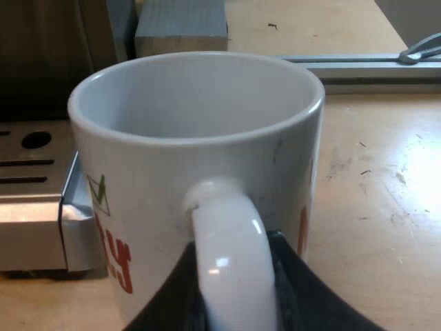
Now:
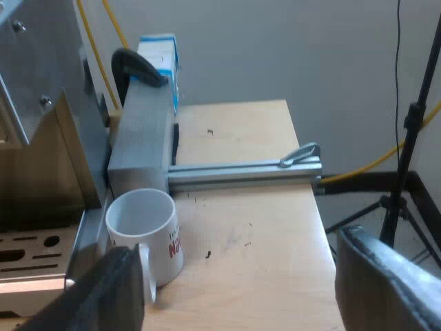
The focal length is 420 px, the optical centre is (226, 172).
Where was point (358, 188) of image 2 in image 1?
hidden
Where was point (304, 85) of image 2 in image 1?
hidden
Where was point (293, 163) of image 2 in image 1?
[421, 59]
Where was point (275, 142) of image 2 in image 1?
[372, 41]
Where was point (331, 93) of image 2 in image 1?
hidden
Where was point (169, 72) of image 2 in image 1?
out of view
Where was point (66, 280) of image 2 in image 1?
[63, 206]
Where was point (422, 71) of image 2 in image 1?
out of view
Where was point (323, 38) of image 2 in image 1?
out of view
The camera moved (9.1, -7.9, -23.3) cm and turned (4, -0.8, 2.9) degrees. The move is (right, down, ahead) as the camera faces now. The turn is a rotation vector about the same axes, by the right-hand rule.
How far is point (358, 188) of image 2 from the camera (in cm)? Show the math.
In image 1: hidden, so can't triangulate
Depth by eye ~ 187.1 cm
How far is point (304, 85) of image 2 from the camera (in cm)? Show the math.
In image 1: hidden, so can't triangulate
Depth by eye ~ 149.6 cm
